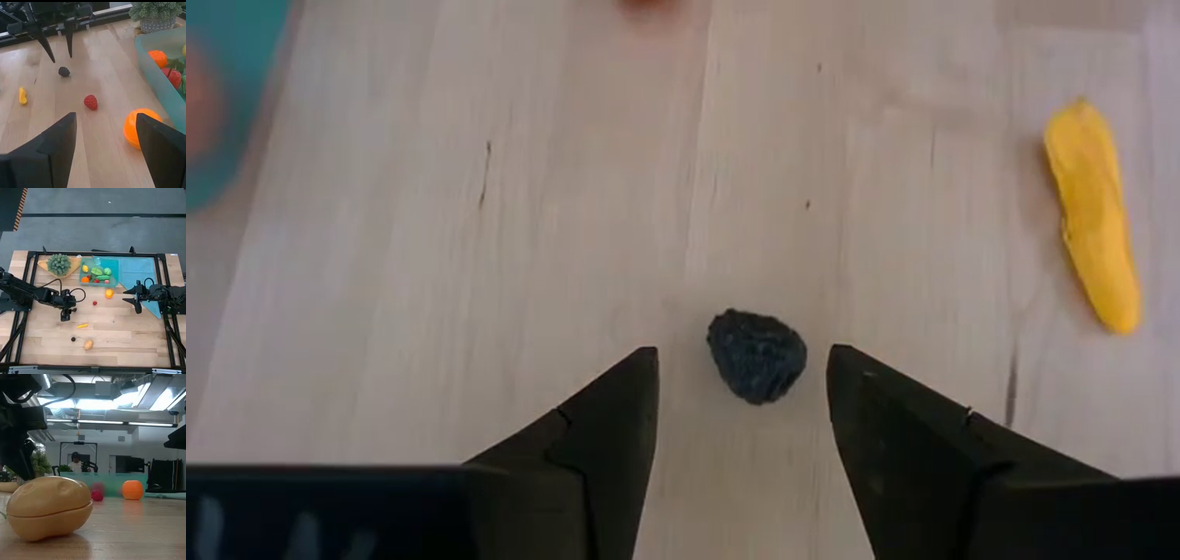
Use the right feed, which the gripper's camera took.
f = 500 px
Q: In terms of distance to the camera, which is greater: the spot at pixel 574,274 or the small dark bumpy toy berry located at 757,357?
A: spot at pixel 574,274
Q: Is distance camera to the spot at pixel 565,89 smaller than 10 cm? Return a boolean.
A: false
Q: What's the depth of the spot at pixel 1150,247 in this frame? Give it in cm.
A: 16
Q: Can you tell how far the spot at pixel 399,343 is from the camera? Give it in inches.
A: 6
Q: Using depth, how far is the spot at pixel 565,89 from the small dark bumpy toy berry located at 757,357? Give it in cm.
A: 11
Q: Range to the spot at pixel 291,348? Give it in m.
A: 0.15
